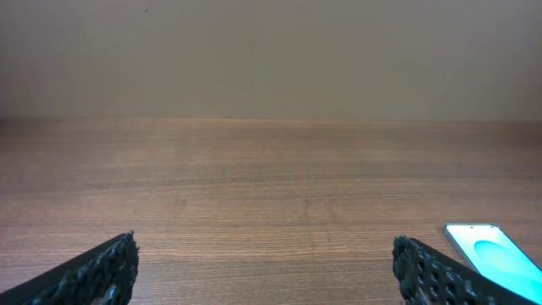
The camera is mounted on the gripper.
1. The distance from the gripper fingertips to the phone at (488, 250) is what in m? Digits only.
0.337
